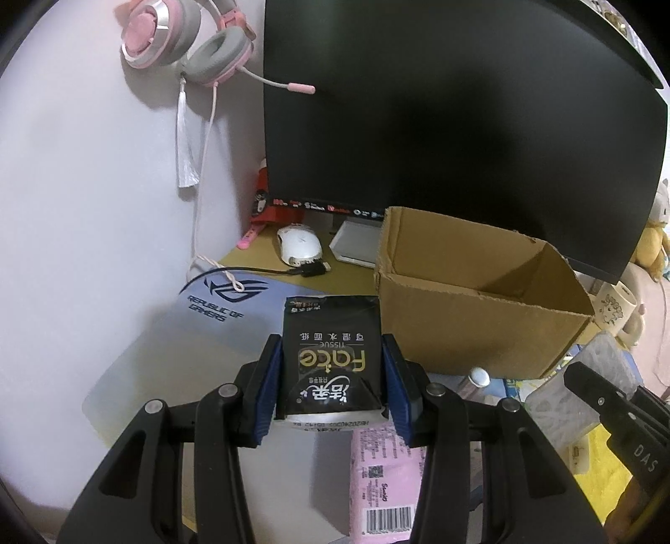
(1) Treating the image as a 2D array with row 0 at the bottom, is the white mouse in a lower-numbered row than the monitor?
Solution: yes
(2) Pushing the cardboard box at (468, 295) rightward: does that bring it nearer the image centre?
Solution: no
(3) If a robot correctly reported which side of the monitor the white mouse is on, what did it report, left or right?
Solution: left
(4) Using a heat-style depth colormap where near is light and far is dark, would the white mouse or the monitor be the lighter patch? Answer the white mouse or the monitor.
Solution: the monitor
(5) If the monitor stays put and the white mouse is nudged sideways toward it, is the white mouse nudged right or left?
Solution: right
